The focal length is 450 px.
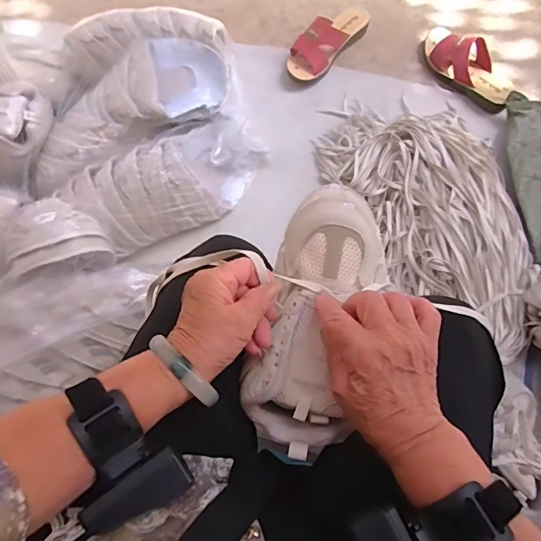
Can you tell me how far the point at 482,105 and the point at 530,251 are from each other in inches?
13.75

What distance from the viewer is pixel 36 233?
68.1 cm

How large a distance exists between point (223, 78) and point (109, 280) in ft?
1.387

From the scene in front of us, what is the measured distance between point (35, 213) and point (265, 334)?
1.618 ft

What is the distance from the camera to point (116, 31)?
2.824 feet

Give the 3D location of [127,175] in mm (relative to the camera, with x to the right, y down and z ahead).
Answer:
(-244, -163, 772)

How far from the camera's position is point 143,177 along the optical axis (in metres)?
0.773

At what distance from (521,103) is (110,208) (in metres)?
0.824

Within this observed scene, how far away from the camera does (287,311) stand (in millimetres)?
395

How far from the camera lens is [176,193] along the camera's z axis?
2.613 feet

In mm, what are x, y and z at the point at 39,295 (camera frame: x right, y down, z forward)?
(-348, 37, 680)

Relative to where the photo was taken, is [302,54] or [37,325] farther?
[302,54]

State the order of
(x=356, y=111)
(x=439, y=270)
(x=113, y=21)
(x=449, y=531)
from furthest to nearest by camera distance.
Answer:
1. (x=356, y=111)
2. (x=113, y=21)
3. (x=439, y=270)
4. (x=449, y=531)

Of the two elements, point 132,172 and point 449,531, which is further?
point 132,172

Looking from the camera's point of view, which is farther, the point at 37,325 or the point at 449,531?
the point at 37,325

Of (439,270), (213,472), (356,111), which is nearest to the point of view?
(213,472)

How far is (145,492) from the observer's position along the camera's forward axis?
30.2 cm

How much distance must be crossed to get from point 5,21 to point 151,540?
123.4cm

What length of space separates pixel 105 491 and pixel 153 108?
2.149ft

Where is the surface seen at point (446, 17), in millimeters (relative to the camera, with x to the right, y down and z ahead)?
(409, -589, 1049)

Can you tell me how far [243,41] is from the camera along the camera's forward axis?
1.001 m

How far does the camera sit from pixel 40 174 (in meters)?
0.816

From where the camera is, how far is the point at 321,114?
0.976 m
